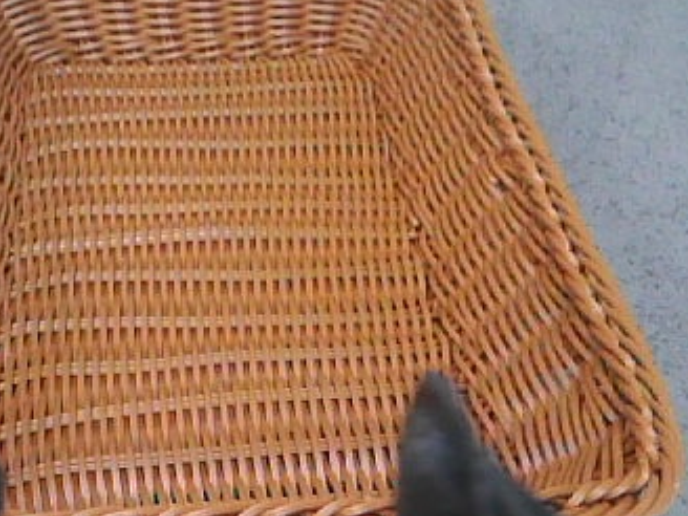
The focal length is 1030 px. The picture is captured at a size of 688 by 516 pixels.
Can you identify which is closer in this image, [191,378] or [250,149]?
[191,378]

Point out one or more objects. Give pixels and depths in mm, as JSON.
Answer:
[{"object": "brown wicker basket", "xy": [238, 206], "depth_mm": 442}]

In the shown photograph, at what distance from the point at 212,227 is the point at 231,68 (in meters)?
0.12

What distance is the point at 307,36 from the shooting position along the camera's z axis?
0.53 m

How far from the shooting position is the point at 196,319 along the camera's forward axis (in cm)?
38.8

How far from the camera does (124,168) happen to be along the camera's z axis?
1.486 ft

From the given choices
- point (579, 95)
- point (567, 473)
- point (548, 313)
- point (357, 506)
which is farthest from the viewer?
point (579, 95)

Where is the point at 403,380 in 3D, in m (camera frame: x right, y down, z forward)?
(0.021, 0.044, 0.376)

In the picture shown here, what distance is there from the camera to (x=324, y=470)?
34.5 cm

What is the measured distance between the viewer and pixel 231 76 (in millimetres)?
513

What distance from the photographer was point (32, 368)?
0.36 meters

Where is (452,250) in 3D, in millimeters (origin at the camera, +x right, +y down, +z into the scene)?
(42, -3, 411)

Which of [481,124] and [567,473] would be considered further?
[481,124]

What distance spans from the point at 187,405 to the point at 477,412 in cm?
10.1

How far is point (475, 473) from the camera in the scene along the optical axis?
106mm

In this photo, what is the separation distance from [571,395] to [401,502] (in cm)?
22.7

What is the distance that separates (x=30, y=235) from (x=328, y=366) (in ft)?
0.45

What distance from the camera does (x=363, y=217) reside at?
44.5 cm
